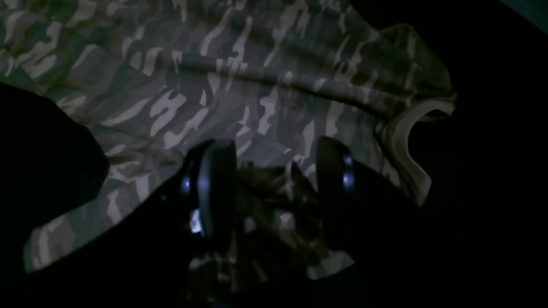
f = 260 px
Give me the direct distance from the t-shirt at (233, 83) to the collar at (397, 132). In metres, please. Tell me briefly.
Straight line: 0.200 meters.
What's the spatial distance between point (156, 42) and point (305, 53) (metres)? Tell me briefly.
About 0.173 meters.
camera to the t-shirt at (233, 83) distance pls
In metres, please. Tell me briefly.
The depth is 0.303 meters.
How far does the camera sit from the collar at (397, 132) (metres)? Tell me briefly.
It's 0.312 meters away.
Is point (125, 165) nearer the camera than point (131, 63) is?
Yes.
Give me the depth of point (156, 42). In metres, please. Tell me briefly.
Approximately 0.295 meters.
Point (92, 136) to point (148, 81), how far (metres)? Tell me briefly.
About 0.077 meters apart.
